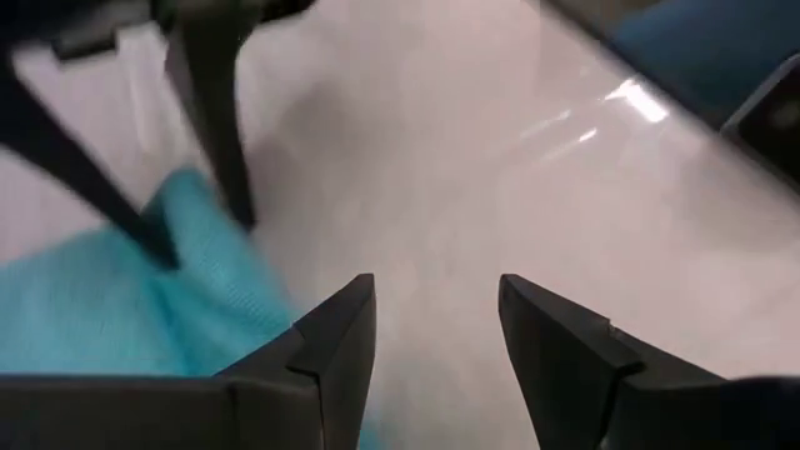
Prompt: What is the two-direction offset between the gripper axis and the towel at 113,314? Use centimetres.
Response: 12 centimetres to the left and 3 centimetres down

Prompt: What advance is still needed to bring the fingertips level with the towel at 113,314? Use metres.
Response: 0.03 metres

